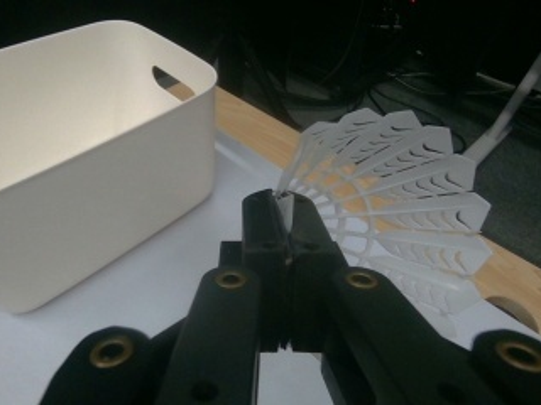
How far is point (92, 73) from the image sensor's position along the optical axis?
15.50 inches

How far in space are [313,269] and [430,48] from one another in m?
2.057

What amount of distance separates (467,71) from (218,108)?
132.6 centimetres

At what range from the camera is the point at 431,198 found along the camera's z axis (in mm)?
143

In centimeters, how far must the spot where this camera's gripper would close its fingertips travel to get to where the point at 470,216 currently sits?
7.4

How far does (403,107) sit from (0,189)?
1.777m

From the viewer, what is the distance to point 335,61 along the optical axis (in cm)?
149.5

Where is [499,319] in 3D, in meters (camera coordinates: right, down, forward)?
(0.207, 0.107, 0.351)

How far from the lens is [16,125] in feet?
1.179

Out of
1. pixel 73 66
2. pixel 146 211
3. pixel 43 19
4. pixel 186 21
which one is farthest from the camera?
pixel 186 21

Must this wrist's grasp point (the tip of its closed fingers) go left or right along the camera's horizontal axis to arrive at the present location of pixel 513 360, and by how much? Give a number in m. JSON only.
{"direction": "right", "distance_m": 0.038}

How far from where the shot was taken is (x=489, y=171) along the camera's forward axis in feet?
4.896

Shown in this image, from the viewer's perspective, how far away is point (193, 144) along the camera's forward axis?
12.79 inches

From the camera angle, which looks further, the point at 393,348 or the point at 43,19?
the point at 43,19

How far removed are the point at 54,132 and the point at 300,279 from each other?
41.5 centimetres

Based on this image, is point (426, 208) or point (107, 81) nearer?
point (426, 208)

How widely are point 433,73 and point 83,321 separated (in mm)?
2054

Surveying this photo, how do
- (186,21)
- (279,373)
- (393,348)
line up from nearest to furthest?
(393,348)
(279,373)
(186,21)

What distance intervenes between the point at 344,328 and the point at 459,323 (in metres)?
0.331

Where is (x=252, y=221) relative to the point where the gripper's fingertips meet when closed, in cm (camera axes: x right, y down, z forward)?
(-0.3, -0.3, -1.6)

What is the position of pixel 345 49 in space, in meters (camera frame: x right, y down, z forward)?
(0.284, -0.587, 1.436)

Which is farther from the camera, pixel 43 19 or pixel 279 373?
pixel 43 19

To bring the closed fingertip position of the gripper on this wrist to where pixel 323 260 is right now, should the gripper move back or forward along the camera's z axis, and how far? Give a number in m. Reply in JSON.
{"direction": "back", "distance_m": 0.033}

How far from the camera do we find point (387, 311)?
0.212 ft

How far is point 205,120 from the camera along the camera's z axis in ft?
1.046

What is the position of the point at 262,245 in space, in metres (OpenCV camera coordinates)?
(-0.002, 0.010, 0.085)

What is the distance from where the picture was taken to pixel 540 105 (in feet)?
5.997
